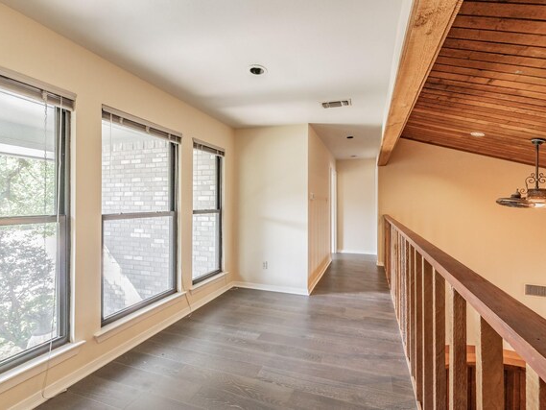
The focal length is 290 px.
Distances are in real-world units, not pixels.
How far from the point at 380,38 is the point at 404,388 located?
2379mm

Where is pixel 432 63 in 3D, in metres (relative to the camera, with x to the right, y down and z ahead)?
(0.86, -0.76, 1.55)

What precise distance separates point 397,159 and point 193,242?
405 cm

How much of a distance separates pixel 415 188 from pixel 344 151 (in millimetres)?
1614

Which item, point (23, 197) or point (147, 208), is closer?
point (23, 197)

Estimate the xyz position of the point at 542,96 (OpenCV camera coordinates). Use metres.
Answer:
(2.19, -0.88, 2.34)

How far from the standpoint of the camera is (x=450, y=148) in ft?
16.6

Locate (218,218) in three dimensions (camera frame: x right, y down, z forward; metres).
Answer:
(-0.77, 0.19, 4.04)

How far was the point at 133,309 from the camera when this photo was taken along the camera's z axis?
103 inches

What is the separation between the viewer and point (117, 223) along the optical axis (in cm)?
248

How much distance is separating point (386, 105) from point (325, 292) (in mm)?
2548

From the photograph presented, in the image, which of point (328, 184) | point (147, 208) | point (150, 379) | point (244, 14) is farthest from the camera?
point (328, 184)

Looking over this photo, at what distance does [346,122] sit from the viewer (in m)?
3.94

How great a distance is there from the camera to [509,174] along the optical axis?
15.9 feet

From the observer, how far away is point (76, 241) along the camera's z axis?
204cm

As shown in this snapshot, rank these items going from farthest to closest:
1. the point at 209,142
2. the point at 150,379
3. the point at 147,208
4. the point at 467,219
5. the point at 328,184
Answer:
the point at 328,184 → the point at 467,219 → the point at 209,142 → the point at 147,208 → the point at 150,379

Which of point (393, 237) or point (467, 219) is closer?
point (393, 237)

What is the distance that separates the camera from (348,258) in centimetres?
645

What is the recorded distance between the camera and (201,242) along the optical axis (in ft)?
12.1

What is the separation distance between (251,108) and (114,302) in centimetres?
245

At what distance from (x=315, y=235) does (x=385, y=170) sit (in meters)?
2.10

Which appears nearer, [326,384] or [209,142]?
[326,384]

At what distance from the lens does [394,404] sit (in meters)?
1.82
